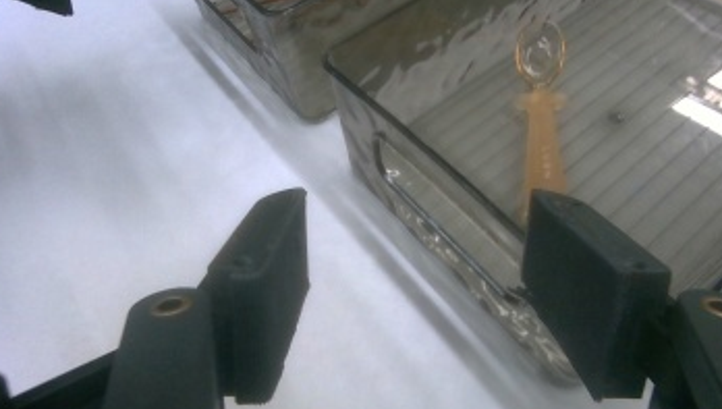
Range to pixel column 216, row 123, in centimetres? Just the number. 27.2
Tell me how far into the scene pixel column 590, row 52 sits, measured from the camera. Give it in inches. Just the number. 10.5
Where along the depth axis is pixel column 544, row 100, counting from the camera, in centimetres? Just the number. 23.9
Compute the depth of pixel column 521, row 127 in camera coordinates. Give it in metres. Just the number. 0.243
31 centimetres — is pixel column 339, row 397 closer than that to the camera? Yes
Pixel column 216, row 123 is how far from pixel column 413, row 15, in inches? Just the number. 5.4
